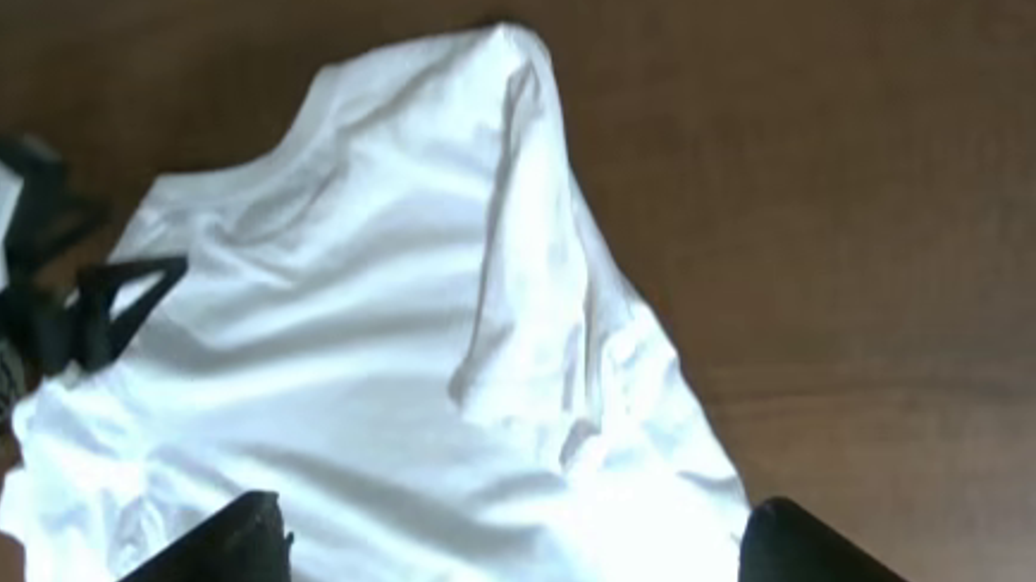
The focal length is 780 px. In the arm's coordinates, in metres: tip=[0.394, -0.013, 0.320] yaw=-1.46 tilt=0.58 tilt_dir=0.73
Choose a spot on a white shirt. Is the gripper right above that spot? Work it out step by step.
White shirt: pixel (402, 363)
Spot straight below the gripper: (742, 337)
Offset right in the image ≈ -0.203 m
Offset up in the image ≈ -0.023 m
Image right, in the arm's axes = (cos(yaw), sin(yaw)) = (cos(-1.46), sin(-1.46)) = (0.111, -0.994)
Image up, in the arm's axes = (-sin(yaw), cos(yaw)) = (0.994, 0.111)
Move = offset right * image right + offset up * image up = -0.203 * (0.111, -0.994) + (-0.023) * (0.994, 0.111) = (-0.045, 0.199) m
Goal = tip + move = (0.394, -0.013) + (-0.045, 0.199) = (0.349, 0.186) m
Length of the move = sqrt((-0.045)^2 + 0.199^2) = 0.204 m
Lined up (within 0.02 m)? 0.204 >= 0.02, so no
